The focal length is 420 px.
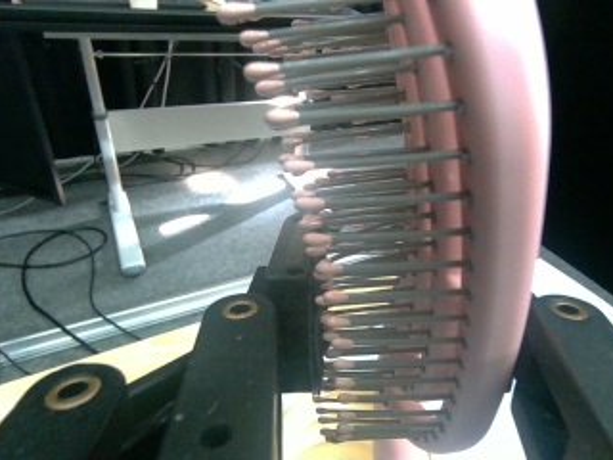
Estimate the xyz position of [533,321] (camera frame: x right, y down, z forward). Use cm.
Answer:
(3.9, 1.6, 6.9)

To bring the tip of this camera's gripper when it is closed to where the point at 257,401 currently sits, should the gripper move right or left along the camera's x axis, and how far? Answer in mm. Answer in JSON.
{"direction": "left", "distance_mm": 25}

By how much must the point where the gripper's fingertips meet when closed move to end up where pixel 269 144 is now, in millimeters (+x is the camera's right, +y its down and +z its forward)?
(-215, -469, 2167)

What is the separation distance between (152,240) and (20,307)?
0.435m

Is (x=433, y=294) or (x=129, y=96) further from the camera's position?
(x=129, y=96)

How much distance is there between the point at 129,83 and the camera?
1.668m

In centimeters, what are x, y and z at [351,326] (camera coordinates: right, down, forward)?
(0.8, 1.8, 7.6)

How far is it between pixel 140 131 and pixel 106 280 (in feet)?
1.774

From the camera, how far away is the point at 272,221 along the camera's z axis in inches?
66.68

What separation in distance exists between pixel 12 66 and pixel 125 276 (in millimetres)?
676

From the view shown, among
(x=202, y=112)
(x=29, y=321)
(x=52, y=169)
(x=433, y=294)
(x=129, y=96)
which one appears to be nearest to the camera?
(x=433, y=294)

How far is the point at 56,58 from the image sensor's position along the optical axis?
1.604 m

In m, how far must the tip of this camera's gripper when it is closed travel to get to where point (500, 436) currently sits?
0.310

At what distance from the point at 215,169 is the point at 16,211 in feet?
2.555

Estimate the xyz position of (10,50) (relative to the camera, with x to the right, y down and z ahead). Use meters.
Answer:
(-0.808, -0.492, 1.207)

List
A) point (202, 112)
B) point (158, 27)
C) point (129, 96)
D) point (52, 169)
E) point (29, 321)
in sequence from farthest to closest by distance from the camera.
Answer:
point (129, 96), point (202, 112), point (52, 169), point (29, 321), point (158, 27)

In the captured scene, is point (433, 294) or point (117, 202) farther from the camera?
point (117, 202)

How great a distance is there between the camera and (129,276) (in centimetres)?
138.4

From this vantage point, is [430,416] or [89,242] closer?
[430,416]

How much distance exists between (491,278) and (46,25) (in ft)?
3.140

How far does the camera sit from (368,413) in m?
0.083

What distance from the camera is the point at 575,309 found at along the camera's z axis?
0.228 feet

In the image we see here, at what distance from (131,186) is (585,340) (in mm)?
1937

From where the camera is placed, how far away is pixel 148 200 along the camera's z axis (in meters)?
1.745

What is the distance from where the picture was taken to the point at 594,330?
0.063 m

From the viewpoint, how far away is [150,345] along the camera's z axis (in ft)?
1.364

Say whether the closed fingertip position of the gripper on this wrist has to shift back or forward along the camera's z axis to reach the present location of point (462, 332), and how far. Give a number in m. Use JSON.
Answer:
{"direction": "back", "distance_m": 0.045}
